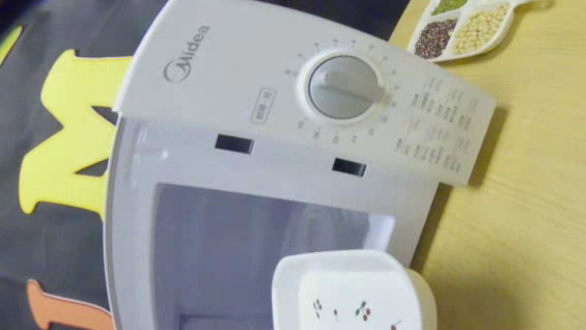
Q1. Find a white rectangular dish. Give the pixel, then the depth in m.
A1. column 352, row 314, 0.186 m

Q2. How far from the camera would you say the spot at column 407, row 245 is in m? Digits only.
A2. 0.252

Q3. Need depth of the spot at column 335, row 175 from the camera. (Unit: m) Digits only.
A3. 0.226

